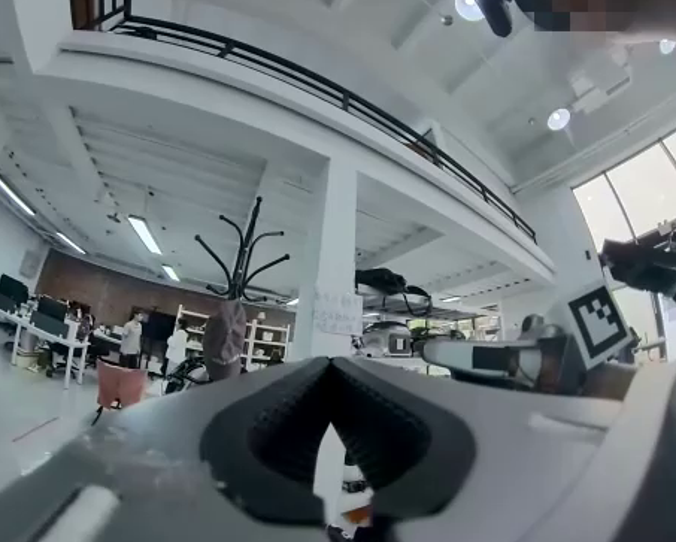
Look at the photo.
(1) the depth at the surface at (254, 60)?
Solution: approximately 145.4 centimetres
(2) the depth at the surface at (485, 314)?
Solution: approximately 198.4 centimetres
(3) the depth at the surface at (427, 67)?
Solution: approximately 275.5 centimetres
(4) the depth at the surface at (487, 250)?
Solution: approximately 244.9 centimetres
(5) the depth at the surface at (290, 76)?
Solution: approximately 161.8 centimetres
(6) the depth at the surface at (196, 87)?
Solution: approximately 95.5 centimetres
